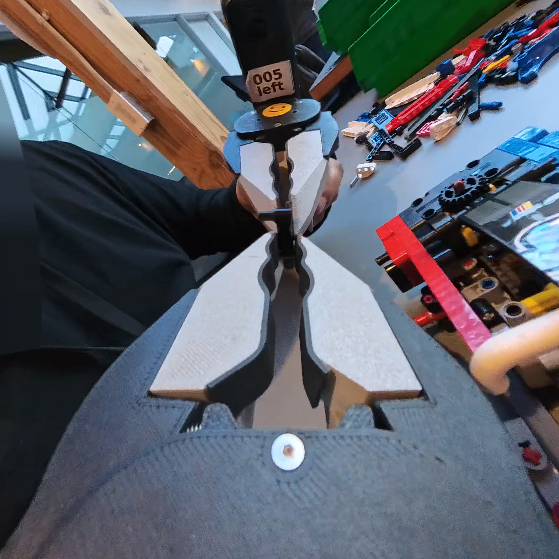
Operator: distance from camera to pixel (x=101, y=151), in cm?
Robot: 346.8
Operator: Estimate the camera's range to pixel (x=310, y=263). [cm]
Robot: 11.0
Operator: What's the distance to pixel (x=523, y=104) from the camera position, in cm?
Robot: 20.9
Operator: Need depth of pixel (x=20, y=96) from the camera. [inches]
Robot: 122.7
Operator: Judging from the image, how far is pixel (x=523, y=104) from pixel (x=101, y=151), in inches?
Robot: 172.0
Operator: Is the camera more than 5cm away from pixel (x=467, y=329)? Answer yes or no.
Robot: yes
